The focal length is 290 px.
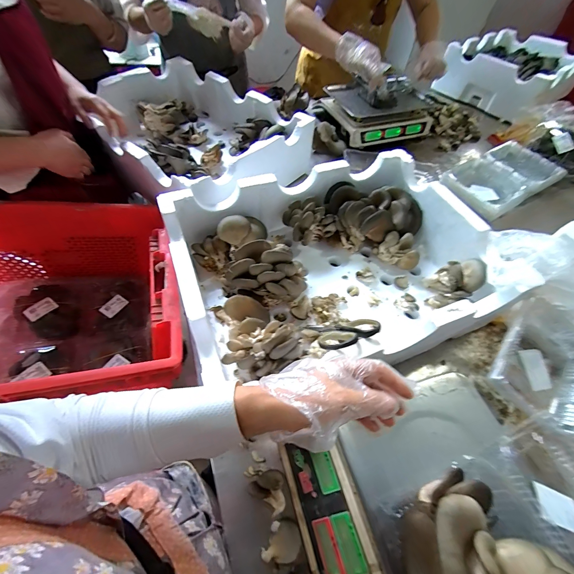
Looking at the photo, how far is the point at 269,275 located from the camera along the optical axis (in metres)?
0.534

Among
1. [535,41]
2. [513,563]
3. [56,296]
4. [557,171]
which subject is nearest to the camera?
[513,563]

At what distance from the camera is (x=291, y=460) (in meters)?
0.435

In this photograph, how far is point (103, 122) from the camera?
68.6cm

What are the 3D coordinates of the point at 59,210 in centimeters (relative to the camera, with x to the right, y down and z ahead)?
(-50.5, -17.1, 63.7)

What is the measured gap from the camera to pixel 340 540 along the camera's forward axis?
1.189ft

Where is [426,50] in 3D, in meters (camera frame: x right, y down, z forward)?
(0.500, -0.844, 1.025)

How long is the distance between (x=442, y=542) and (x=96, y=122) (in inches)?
38.80

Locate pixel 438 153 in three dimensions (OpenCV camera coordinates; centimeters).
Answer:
(57.2, -50.3, 108.3)

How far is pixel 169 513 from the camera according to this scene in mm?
344

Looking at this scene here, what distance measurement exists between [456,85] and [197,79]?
1156 mm

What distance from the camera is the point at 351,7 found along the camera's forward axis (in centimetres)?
101.1

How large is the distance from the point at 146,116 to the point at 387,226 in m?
0.812

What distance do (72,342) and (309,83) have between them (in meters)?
1.309

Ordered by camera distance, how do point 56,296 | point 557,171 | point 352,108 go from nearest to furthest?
1. point 56,296
2. point 557,171
3. point 352,108

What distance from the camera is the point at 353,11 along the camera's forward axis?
102.2 centimetres

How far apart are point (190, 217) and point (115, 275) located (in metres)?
0.411

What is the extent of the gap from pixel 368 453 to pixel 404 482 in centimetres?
5.1

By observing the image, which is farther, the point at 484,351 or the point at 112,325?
the point at 112,325

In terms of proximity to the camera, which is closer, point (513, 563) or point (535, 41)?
point (513, 563)

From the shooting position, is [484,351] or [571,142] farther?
[571,142]

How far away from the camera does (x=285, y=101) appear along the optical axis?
112.8 centimetres

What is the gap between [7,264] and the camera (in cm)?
72.8
